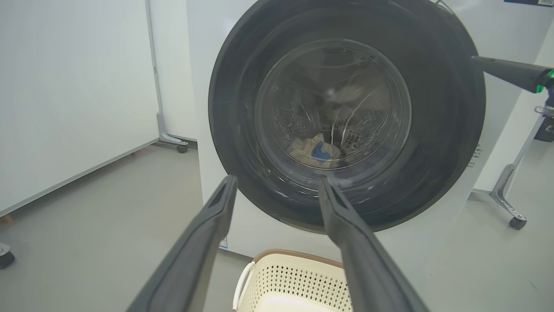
**So how far away from us is the clothes at (314,149) in this picture? Answer in a sentence.**
The z-distance from the camera to the clothes at (314,149) is 54.8 cm.

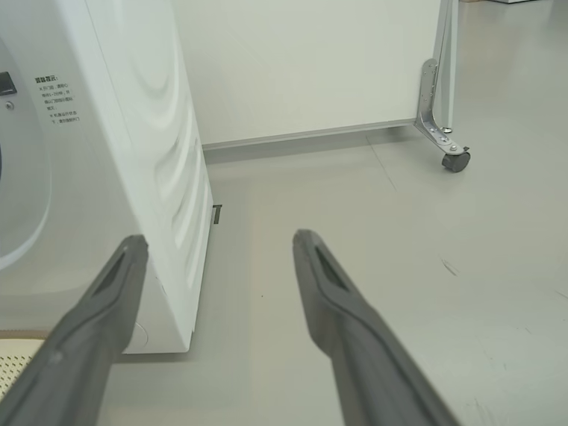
**So how far away from us is the washing machine at (119,115) in this picture? Answer in a sentence.**
The z-distance from the camera to the washing machine at (119,115) is 37.8 cm.

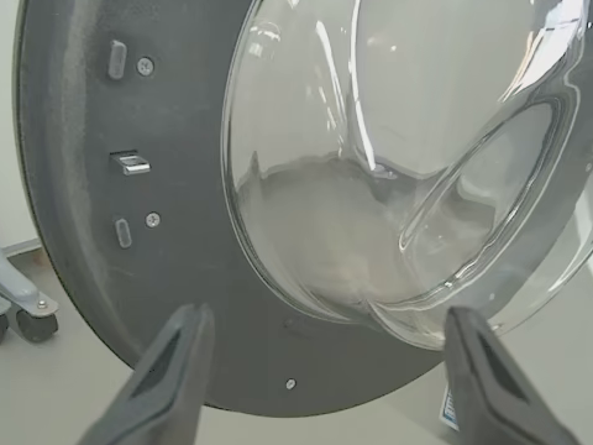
**So how far away from us is the washing machine door at (93,115) in this picture? Answer in a sentence.**
The z-distance from the camera to the washing machine door at (93,115) is 27.5 cm.

